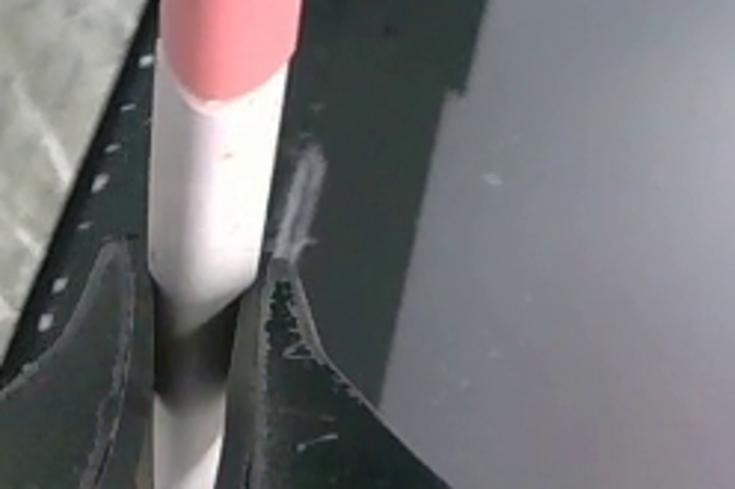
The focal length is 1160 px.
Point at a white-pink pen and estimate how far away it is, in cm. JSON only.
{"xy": [229, 7], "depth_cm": 10.1}
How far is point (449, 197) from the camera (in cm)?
40.4
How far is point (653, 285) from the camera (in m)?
0.47
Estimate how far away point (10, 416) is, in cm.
9.1
